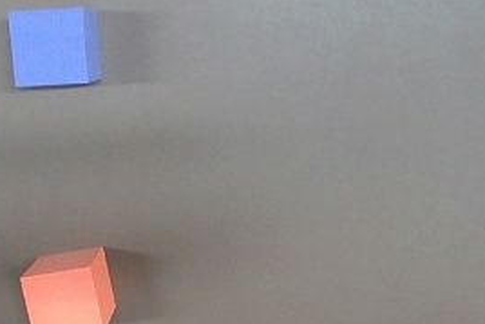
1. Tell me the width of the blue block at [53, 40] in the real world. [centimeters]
7.1 cm.
